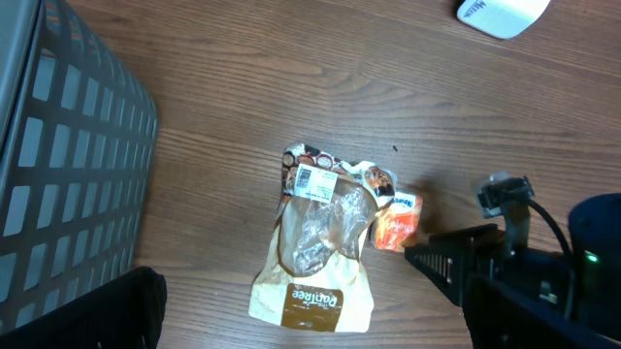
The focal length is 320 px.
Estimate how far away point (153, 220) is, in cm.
38.9
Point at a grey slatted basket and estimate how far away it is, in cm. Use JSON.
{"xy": [79, 112], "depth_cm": 20.5}
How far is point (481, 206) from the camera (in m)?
0.303
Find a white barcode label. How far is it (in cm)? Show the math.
Position in the image: (315, 179)
Opposite edges: (296, 178), (332, 188)
Apparent size = √((332 - 296)² + (188 - 178)²) = 37 px
True size ≈ 4.6 cm
Depth = focal length × true size / apparent size = 320 × 4.6 / 37 = 39.8 cm
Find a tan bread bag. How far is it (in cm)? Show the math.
Position in the image: (311, 292)
Opposite edges: (305, 329), (345, 162)
Apparent size = √((345 - 305)² + (329 - 162)²) = 172 px
True size ≈ 21.0 cm
Depth = focal length × true size / apparent size = 320 × 21.0 / 172 = 39.1 cm
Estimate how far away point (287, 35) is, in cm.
40.6
